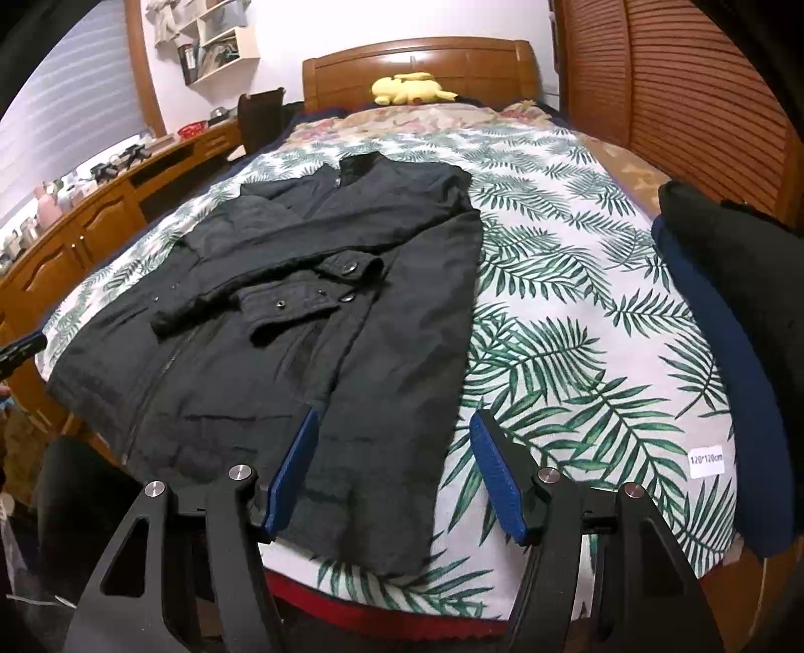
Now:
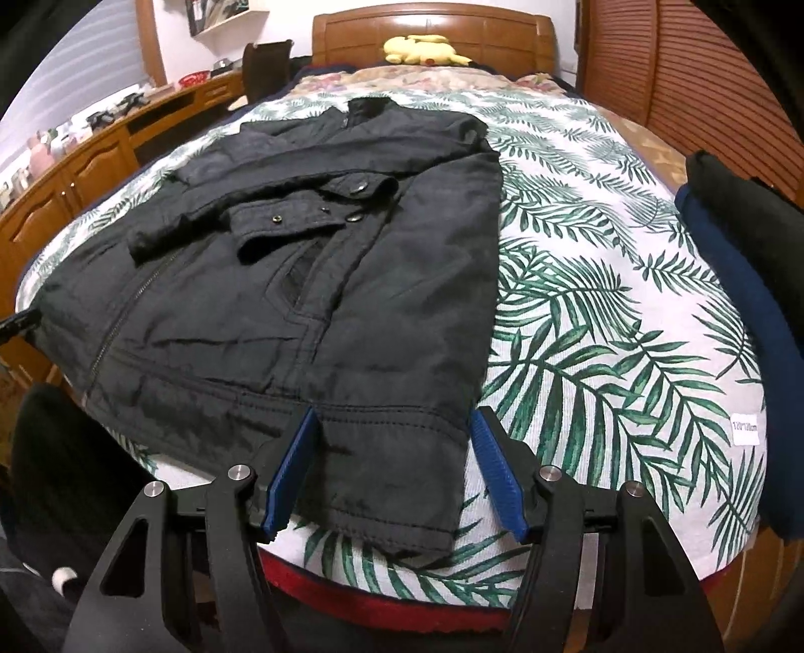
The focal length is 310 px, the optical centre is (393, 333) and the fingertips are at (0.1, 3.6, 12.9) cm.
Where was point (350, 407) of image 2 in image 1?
[344, 470]
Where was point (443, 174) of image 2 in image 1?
[425, 242]
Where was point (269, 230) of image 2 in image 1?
[274, 317]
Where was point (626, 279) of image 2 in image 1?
[594, 329]
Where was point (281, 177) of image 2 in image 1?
[280, 258]
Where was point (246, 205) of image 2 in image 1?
[252, 289]
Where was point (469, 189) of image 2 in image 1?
[448, 258]
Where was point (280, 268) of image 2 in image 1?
[286, 354]
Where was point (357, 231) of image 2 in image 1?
[349, 312]
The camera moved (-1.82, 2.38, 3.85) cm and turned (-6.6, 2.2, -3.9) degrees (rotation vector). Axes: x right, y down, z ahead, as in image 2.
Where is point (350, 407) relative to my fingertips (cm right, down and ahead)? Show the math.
Same point in image 1: (344, 470)
Lens distortion: too large to triangulate
Depth ≈ 12.0 cm
Right of the camera = (x - centre x) · depth / focal length = (350 - 393) · 12.0 / 310 = -1.7 cm
Down from the camera = (y - centre y) · depth / focal length = (407 - 333) · 12.0 / 310 = 2.9 cm
From the fingertips = (right, down, depth) - fingertips = (-1.7, 2.9, 12.0) - (0.1, 3.6, 12.9) = (-1.8, -0.7, -0.9) cm
Is that point where the fingertips would close? yes
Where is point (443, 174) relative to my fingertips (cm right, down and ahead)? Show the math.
Same point in image 1: (425, 242)
Lens distortion: too large to triangulate
Depth ≈ 26.9 cm
Right of the camera ≈ 4.9 cm
Down from the camera ≈ -15.5 cm
From the fingertips = (right, down, depth) - fingertips = (4.9, -15.5, 26.9) - (0.1, 3.6, 12.9) = (4.8, -19.1, 14.0) cm
Is that point where the fingertips would close? no
